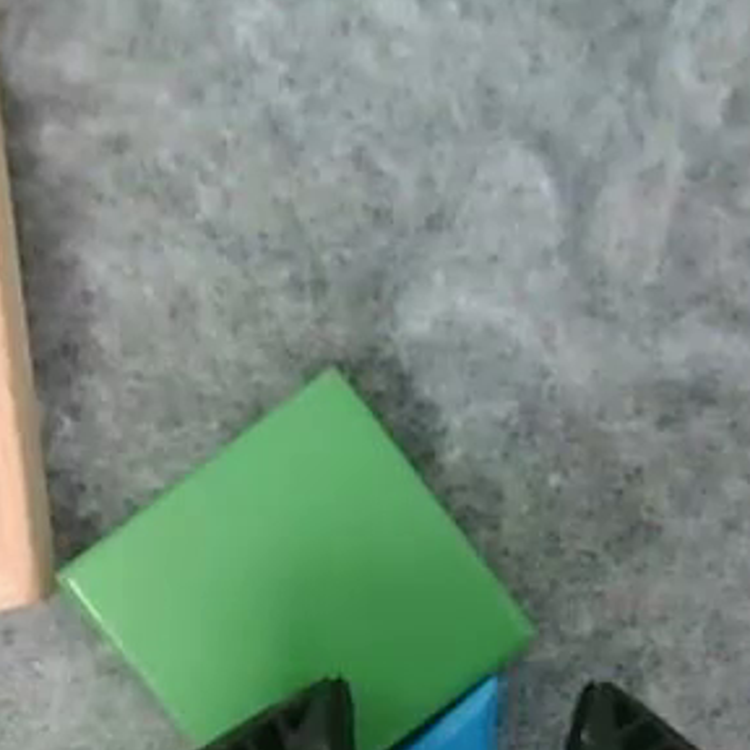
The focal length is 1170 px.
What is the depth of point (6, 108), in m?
0.12
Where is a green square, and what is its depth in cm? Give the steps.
Location: (300, 561)
Edges: (164, 706), (437, 501)
Size in the image = √((437 - 164)² + (706 - 501)²) = 341 px
Real size ≈ 3.5 cm
Depth = focal length · real size / size in the image = 1170 · 3.5 / 341 = 12.0 cm
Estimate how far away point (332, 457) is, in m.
0.12
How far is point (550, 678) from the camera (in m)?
0.13
